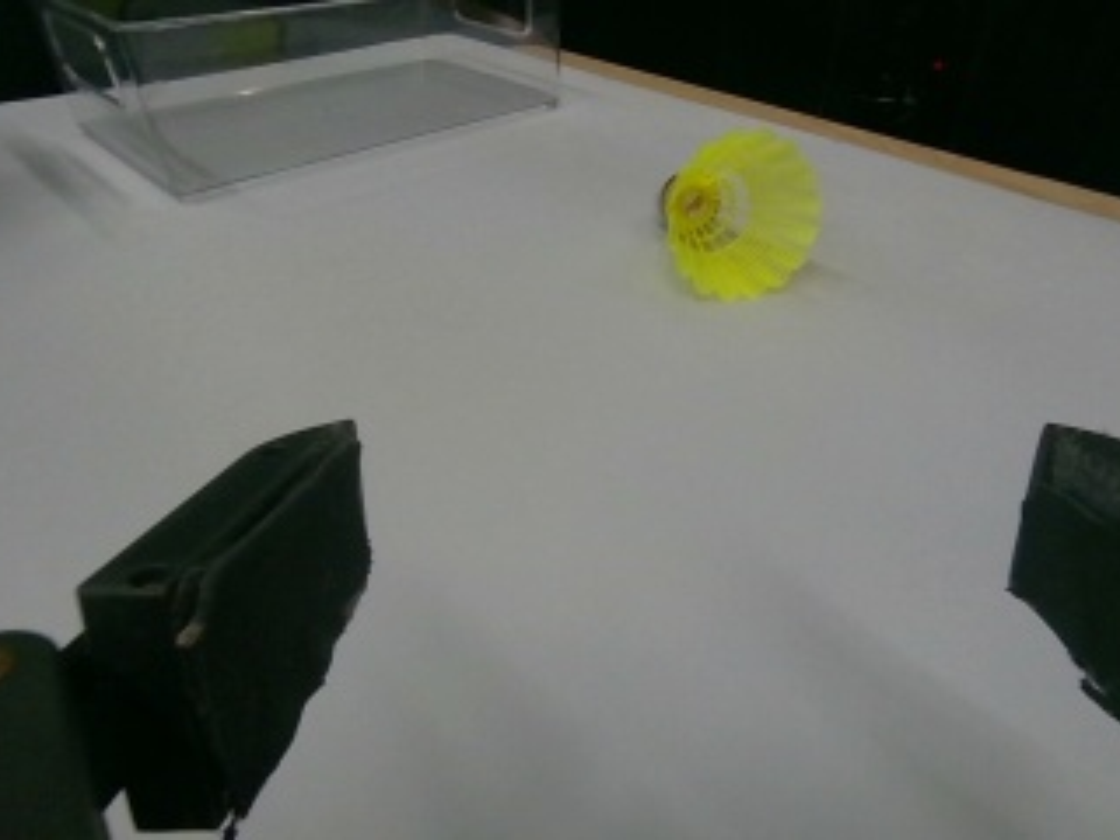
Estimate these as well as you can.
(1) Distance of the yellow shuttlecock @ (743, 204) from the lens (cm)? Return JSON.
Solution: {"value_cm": 30.5}
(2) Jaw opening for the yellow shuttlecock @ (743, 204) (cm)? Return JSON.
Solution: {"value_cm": 6.0}
